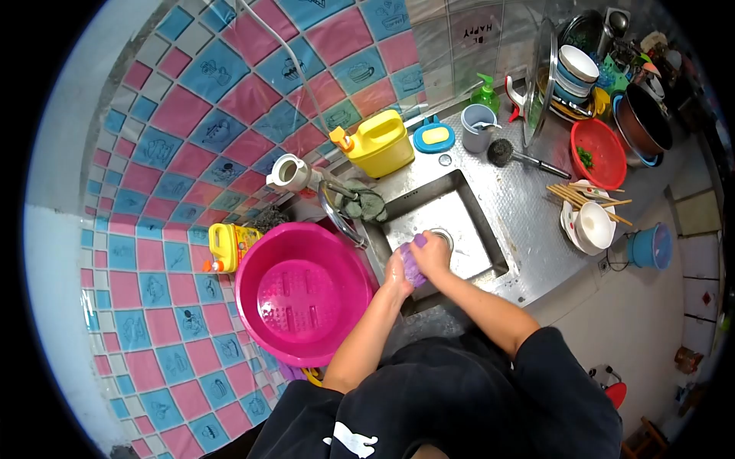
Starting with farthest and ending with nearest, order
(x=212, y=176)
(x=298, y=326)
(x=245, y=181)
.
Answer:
(x=298, y=326), (x=245, y=181), (x=212, y=176)

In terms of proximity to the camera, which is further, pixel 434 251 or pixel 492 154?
pixel 492 154

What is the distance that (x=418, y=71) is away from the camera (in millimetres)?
442

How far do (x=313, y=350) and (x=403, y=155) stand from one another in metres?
0.682

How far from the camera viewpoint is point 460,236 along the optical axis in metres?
0.766

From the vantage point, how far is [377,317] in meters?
0.426

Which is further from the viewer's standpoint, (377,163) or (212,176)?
(377,163)

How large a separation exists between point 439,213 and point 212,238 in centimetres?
73.6

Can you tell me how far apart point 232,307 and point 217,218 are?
287 mm

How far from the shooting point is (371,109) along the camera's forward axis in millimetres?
520

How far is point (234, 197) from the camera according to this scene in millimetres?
582

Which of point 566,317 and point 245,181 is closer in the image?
point 245,181

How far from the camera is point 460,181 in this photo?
2.193 feet

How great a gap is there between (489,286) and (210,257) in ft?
2.857

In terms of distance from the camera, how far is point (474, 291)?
16.48 inches

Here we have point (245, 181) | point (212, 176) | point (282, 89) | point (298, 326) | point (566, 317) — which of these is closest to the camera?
point (282, 89)

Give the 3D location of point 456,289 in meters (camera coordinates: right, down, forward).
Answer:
(0.141, 0.114, 0.436)

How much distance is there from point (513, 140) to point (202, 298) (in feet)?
3.362

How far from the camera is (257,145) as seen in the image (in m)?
0.447

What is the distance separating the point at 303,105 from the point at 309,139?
0.121 metres

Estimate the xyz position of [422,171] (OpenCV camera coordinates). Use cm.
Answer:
(10.8, -16.7, 63.9)

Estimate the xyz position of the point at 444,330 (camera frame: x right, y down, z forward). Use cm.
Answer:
(16.3, 26.8, 58.2)

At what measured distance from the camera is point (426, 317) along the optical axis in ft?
1.968
